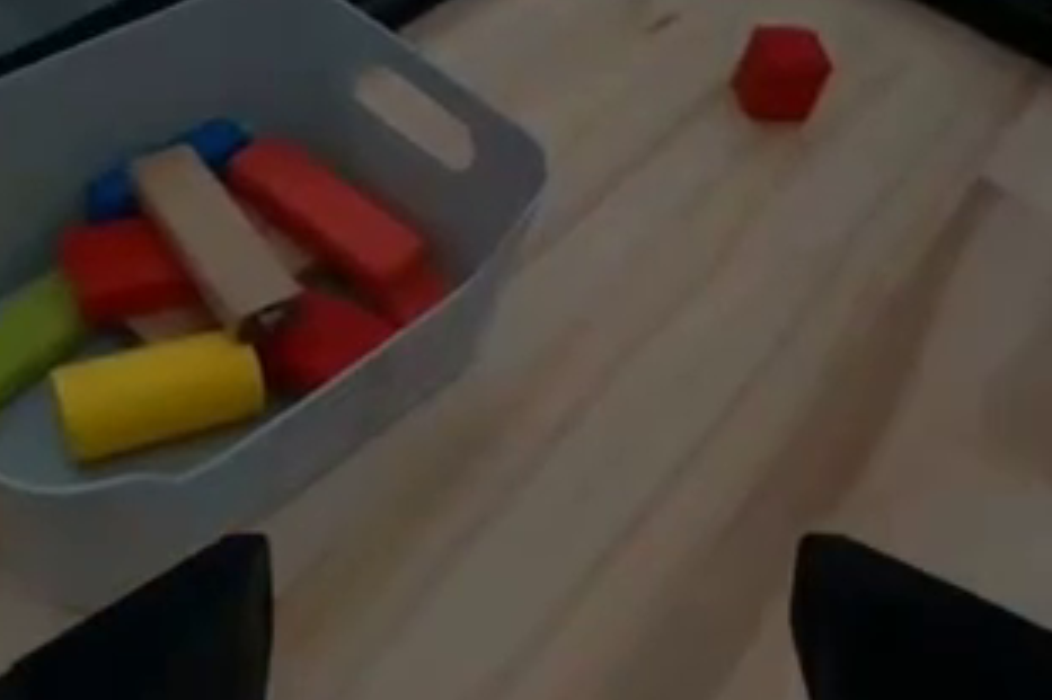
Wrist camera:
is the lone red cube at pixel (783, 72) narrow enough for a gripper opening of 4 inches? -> yes
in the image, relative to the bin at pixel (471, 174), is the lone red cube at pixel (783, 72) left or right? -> right
